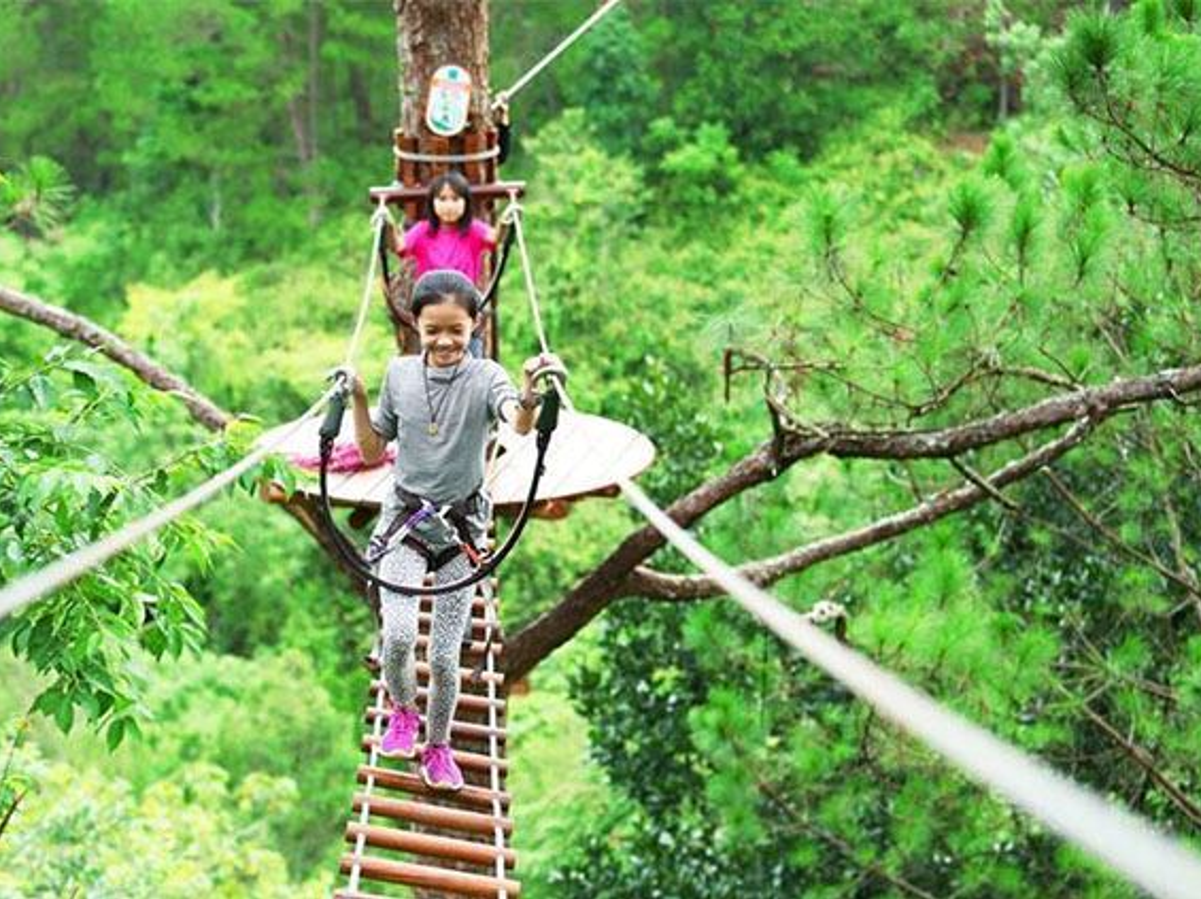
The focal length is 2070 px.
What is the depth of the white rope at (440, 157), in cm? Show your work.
Edge pixels: (393, 154), (501, 157)
Physical size: about 28.7 cm
Size in pixels = sqrt((501 - 393)^2 + (157 - 154)^2) = 108 px
Depth = focal length * physical size / size in pixels = 2070 * 28.7 / 108 = 550.1 cm
